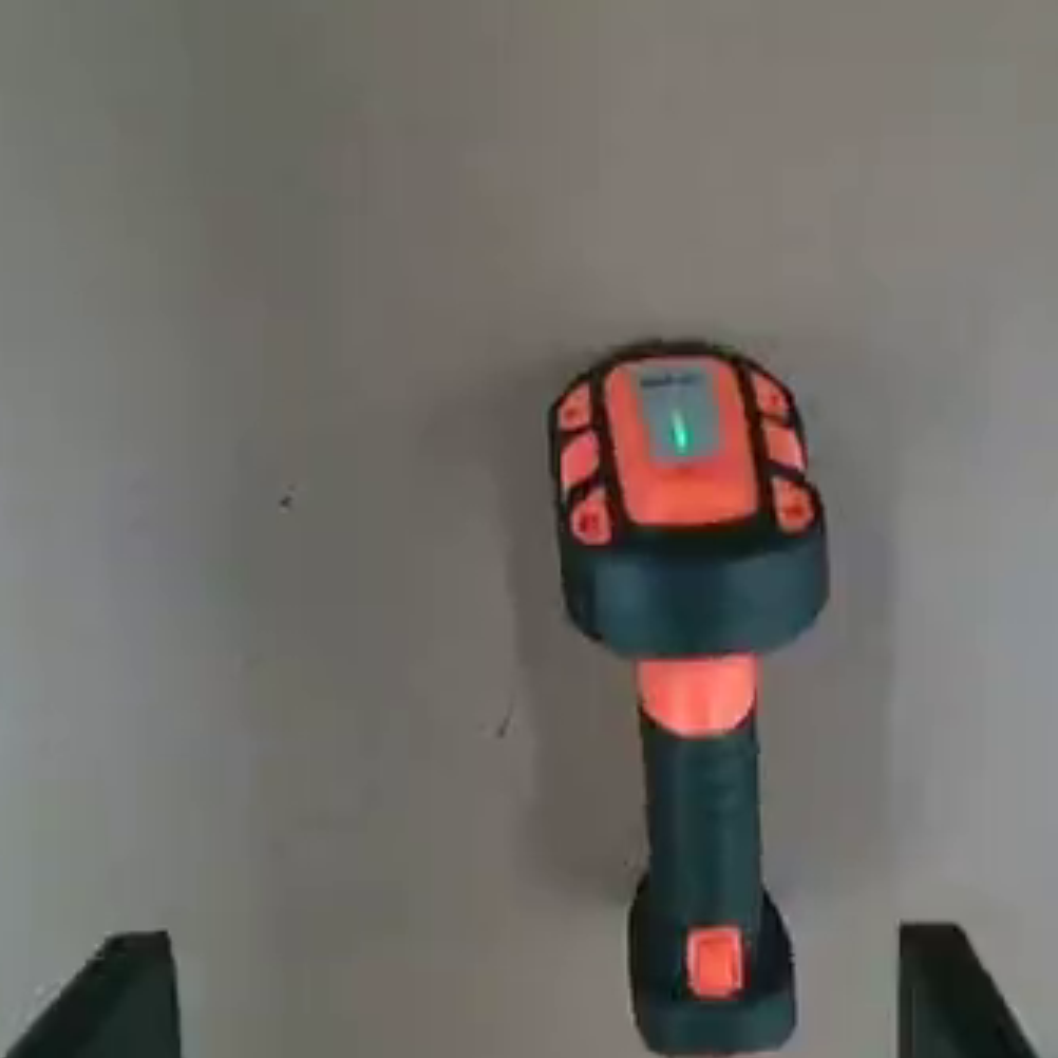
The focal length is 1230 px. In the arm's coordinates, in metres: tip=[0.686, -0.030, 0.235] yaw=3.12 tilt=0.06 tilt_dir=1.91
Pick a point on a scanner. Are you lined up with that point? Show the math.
Scanner: pixel (685, 660)
Where the gripper would land: (570, 626)
Gap right in the picture ≈ 0.028 m
Gap up in the picture ≈ -0.011 m
Picture right, in the arm's axes = (cos(yaw), sin(yaw)) = (cos(3.12), sin(3.12)) = (-1.000, 0.022)
Picture up, in the arm's axes = (-sin(yaw), cos(yaw)) = (-0.022, -1.000)
Move = gap right × picture right + gap up × picture up = 0.028 × (-1.000, 0.022) + (-0.011) × (-0.022, -1.000) = (-0.028, 0.012) m
Goal = tip + move = (0.686, -0.030) + (-0.028, 0.012) = (0.658, -0.018) m
Distance to move = √((-0.028)² + 0.012²) = 0.030 m
Lined up (within 0.02 m)? 0.030 ≥ 0.02, so no
